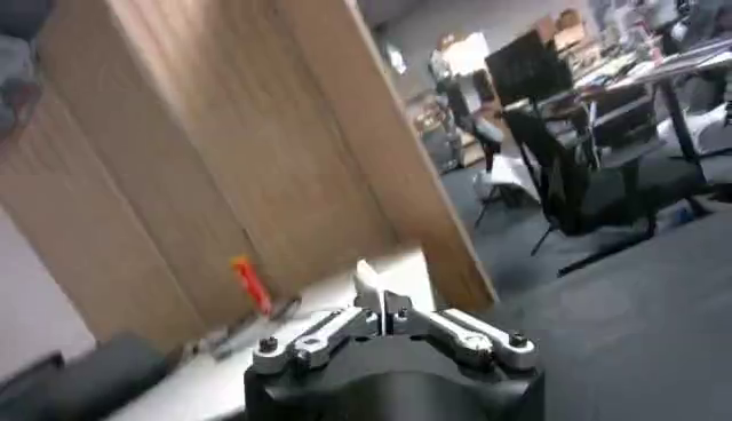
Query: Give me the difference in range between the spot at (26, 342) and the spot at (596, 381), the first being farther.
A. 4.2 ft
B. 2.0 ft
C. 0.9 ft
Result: A.
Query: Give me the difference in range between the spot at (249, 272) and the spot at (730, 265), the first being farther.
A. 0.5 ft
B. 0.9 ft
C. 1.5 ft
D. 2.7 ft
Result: D.
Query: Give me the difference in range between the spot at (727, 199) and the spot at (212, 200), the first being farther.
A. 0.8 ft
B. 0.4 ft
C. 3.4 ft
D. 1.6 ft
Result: D.
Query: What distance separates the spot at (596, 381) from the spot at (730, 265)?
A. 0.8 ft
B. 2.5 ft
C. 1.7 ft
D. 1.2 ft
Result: A.
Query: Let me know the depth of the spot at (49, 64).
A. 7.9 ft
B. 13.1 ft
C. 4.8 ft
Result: C.
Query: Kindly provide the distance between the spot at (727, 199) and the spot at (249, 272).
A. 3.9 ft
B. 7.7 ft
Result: B.
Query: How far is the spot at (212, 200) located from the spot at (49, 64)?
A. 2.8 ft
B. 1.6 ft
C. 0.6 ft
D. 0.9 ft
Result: A.
